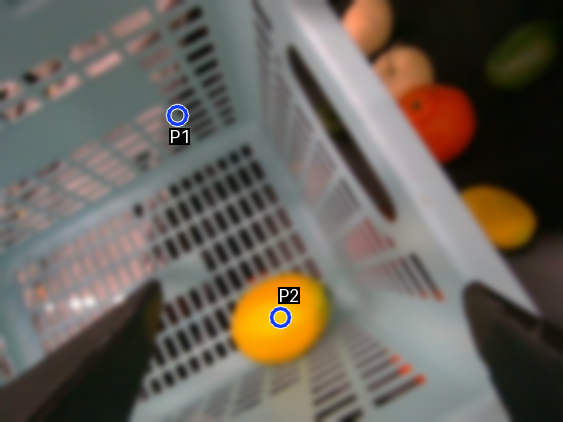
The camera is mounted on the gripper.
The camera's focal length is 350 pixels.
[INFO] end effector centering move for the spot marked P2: 9 millimetres left / 132 millimetres down
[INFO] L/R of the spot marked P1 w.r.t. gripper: left
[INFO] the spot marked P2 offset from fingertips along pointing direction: 117 millimetres
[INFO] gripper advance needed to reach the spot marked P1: 221 millimetres
